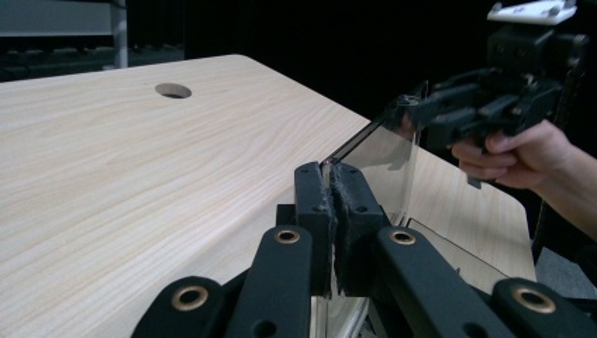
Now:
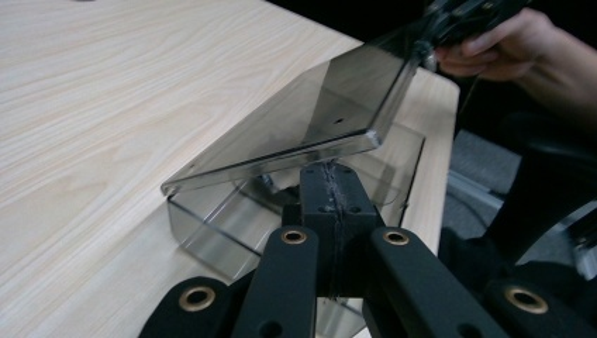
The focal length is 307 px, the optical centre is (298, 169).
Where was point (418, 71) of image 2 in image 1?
[482, 184]
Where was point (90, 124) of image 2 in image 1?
[195, 246]
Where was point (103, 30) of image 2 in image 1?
[197, 131]
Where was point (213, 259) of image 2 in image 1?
out of view
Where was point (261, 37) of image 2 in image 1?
[334, 141]
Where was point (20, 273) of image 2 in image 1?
out of view
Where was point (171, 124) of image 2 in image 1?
hidden
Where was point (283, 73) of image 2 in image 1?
hidden
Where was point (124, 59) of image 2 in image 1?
[218, 166]
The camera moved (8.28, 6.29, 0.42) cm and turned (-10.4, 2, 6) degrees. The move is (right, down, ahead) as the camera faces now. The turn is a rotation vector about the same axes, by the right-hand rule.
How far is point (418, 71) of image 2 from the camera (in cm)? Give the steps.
Match in image 1: (482, 184)
Lens distortion: small
Corrected for the turn = (482, 184) rotated by (10.4, -2, -6) degrees = (468, 110)
Parallax in x = 468 - 418 = 50 px
Pixels from centre = 468 - 298 = 170 px
Depth = (focal length * move right - pixels from centre * move ahead) / parallax = (307 * 8.28 - 170 * 0.42) / 50 = (2541.96 - 71.4) / 50 = 2470.56 / 50 = 49.4 cm
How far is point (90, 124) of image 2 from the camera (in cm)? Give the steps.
Match in image 1: (195, 246)
Lens distortion: small
Corrected for the turn = (195, 246) rotated by (10.4, -2, -6) degrees = (192, 200)
Parallax in x = 192 - 90 = 102 px
Pixels from centre = 192 - 298 = -106 px
Depth = (focal length * move right - pixels from centre * move ahead) / parallax = (307 * 8.28 - (-106) * 0.42) / 102 = (2541.96 - (-44.52)) / 102 = 2586.48 / 102 = 25.4 cm
